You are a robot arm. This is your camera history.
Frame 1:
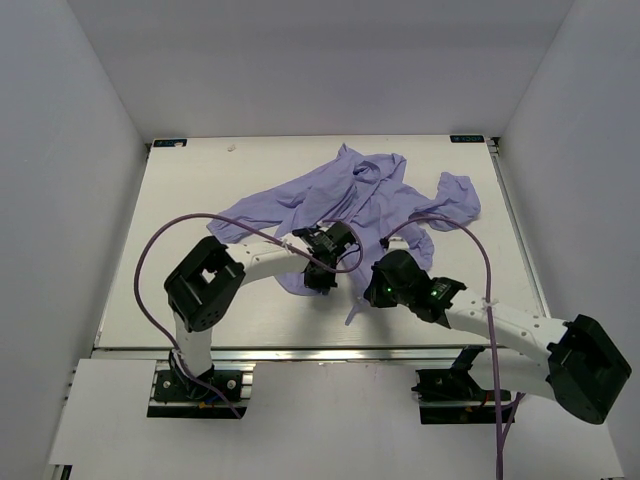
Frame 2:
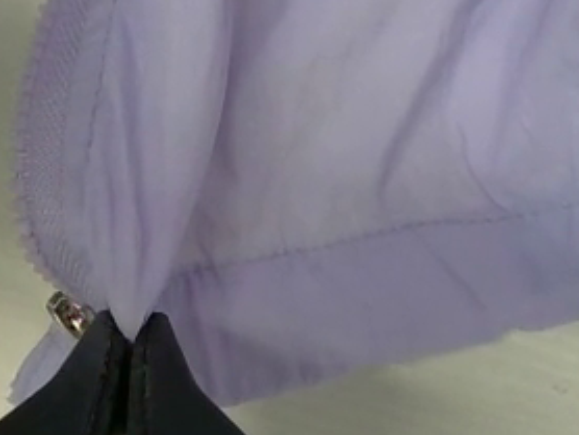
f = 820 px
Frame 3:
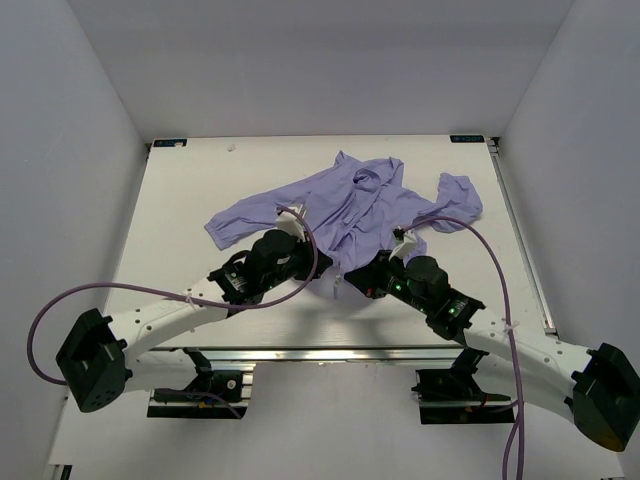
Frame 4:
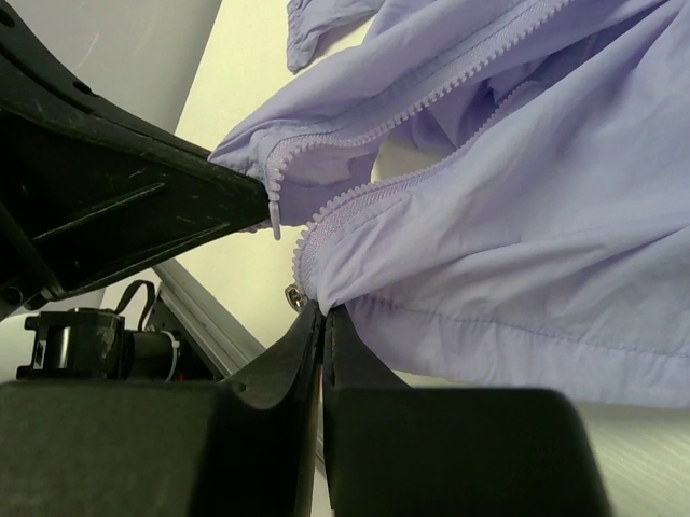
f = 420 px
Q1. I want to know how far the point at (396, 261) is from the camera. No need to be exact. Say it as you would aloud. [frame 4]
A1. One hundred fifty-eight millimetres.

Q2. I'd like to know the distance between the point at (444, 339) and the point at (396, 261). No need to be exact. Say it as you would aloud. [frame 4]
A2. Fifty-four millimetres.

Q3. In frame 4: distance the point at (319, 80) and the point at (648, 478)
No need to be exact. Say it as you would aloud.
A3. Two hundred twenty-three millimetres.

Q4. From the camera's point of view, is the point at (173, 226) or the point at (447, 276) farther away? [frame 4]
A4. The point at (447, 276).

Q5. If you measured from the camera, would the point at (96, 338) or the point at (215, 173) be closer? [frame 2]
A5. The point at (96, 338).

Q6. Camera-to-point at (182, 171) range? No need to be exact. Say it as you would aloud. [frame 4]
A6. One hundred forty-two millimetres.

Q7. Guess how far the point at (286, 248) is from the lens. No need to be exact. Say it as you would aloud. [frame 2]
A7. One hundred eighty-six millimetres.

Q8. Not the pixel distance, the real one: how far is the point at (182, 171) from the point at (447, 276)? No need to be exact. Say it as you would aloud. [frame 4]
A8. One hundred ten millimetres.

